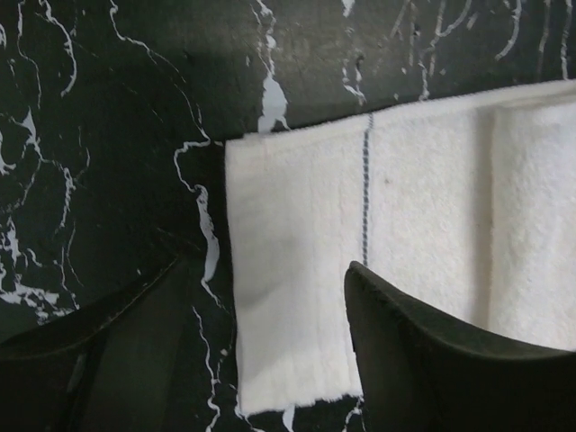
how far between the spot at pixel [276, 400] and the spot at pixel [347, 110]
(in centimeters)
14.6 cm
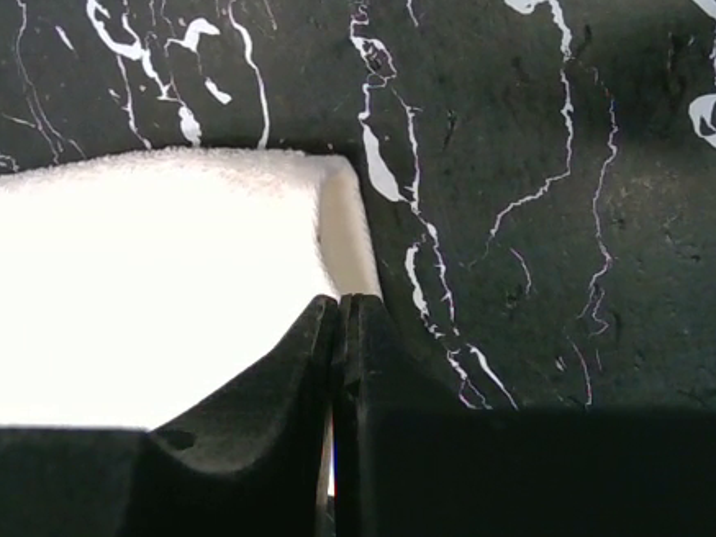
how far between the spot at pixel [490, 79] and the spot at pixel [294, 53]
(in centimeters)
6.5 cm
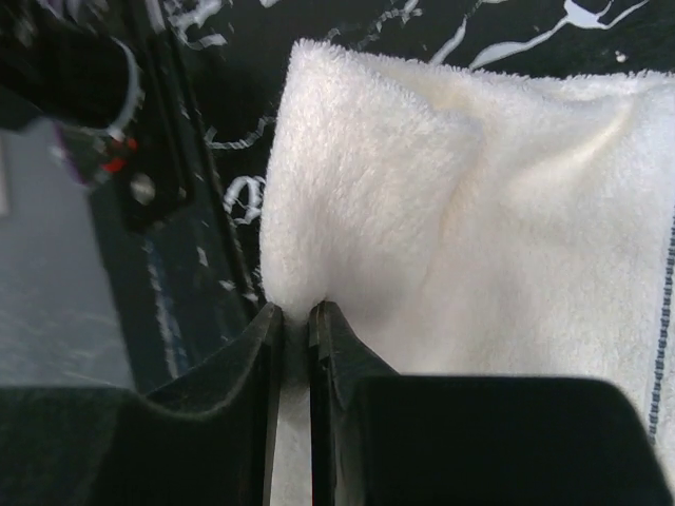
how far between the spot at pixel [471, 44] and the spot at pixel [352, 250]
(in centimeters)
12.6 cm
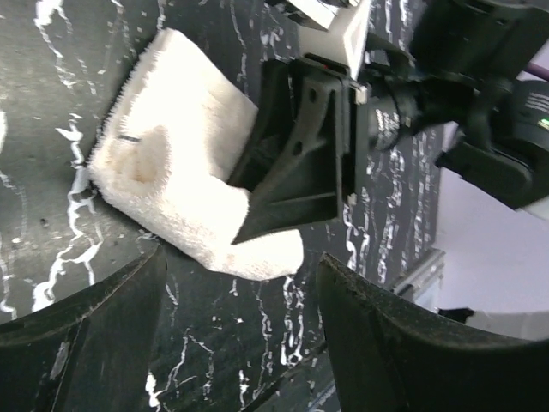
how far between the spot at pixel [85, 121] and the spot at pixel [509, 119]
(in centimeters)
27.8 cm
